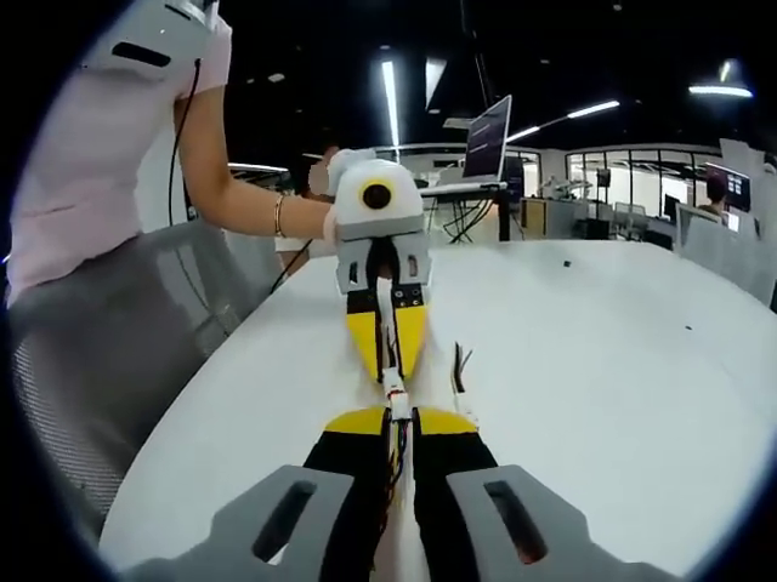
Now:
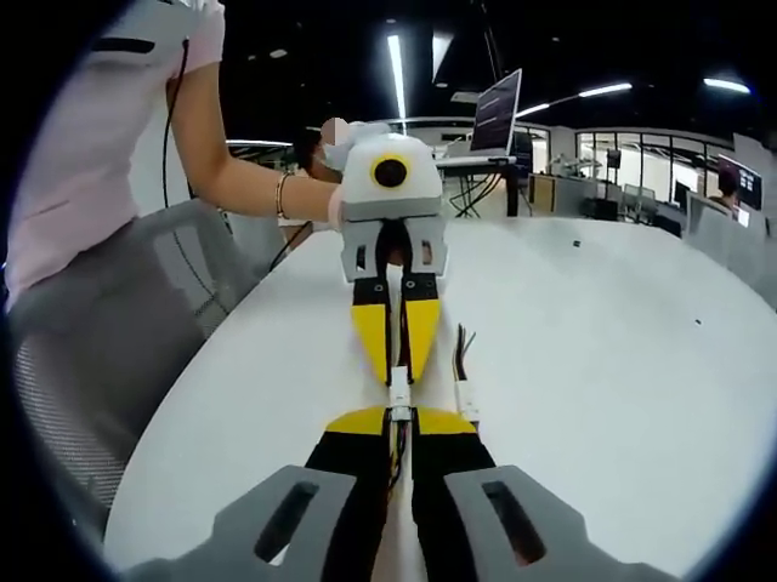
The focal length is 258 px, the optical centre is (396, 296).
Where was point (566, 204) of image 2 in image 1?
[558, 226]
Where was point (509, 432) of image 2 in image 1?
[508, 437]
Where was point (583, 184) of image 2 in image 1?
[574, 206]
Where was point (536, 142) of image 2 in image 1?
[526, 166]
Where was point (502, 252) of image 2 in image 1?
[495, 274]
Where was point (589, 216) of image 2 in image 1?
[581, 236]
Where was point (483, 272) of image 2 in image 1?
[478, 293]
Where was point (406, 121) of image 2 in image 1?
[399, 148]
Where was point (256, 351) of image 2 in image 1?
[259, 367]
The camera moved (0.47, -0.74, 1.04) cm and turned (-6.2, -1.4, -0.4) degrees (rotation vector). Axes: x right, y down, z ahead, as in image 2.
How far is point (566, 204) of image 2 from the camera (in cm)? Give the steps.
In image 1: (558, 226)
Lens distortion: too large to triangulate
Estimated depth ≈ 369.9 cm
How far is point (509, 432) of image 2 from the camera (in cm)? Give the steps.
In image 1: (508, 437)
Lens distortion: too large to triangulate
Estimated depth ≈ 12.1 cm
